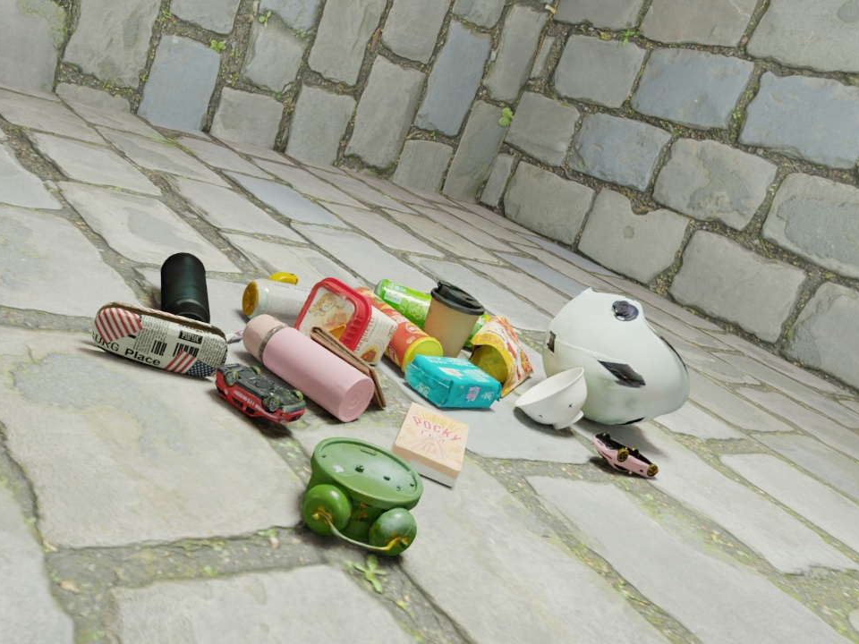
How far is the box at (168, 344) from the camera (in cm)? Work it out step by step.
Edges: (93, 320), (227, 357)
True span ≈ 16.7 cm
Apparent span = √((227 − 93)² + (357 − 320)²) = 139 px
Focal length ≈ 820 px
Distance from the camera = focal length × true span / apparent span = 820 × 16.7 / 139 = 98.5 cm
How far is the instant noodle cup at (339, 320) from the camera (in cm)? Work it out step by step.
Edges: (306, 299), (389, 341)
True span ≈ 14.2 cm
Apparent span = √((389 − 306)² + (341 − 299)²) = 93 px
Distance from the camera = focal length × true span / apparent span = 820 × 14.2 / 93 = 125.2 cm
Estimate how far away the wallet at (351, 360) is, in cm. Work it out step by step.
Edges: (312, 327), (386, 405)
True span ≈ 14.5 cm
Apparent span = √((386 − 312)² + (405 − 327)²) = 108 px
Distance from the camera = focal length × true span / apparent span = 820 × 14.5 / 108 = 110.1 cm
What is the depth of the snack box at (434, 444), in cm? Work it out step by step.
Edges: (397, 434), (462, 462)
True span ≈ 9.0 cm
Apparent span = √((462 − 397)² + (462 − 434)²) = 71 px
Distance from the camera = focal length × true span / apparent span = 820 × 9.0 / 71 = 103.9 cm
